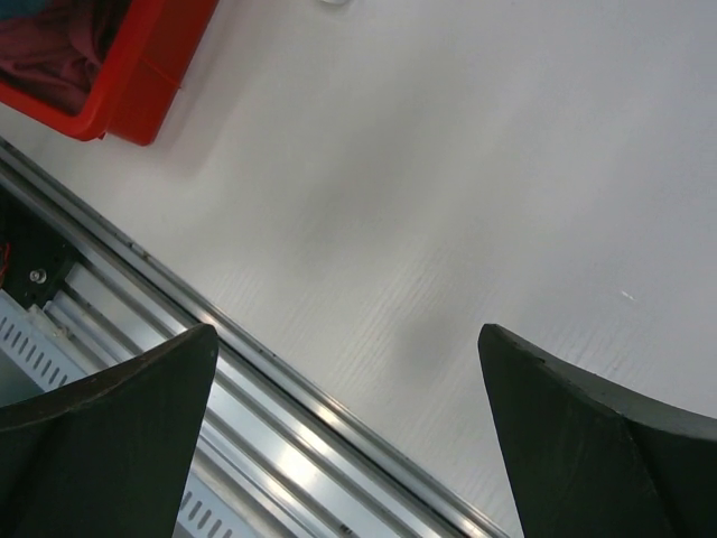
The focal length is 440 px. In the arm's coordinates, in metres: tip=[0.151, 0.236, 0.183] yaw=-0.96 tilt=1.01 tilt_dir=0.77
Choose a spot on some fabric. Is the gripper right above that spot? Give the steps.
Fabric: pixel (53, 50)
Going straight down, the gripper lands at: (409, 329)
Error right in the image ≈ -0.265 m
Error up in the image ≈ 0.210 m
Image right, in the arm's axes = (cos(yaw), sin(yaw)) = (cos(-0.96), sin(-0.96)) = (0.574, -0.819)
Image up, in the arm's axes = (-sin(yaw), cos(yaw)) = (0.819, 0.574)
Move = error right × image right + error up × image up = -0.265 × (0.574, -0.819) + 0.210 × (0.819, 0.574) = (0.020, 0.338) m
New position = tip + move = (0.151, 0.236) + (0.020, 0.338) = (0.171, 0.574) m
Distance to move = √(0.020² + 0.338²) = 0.339 m
Lined up (within 0.02 m)? 0.339 ≥ 0.02, so no
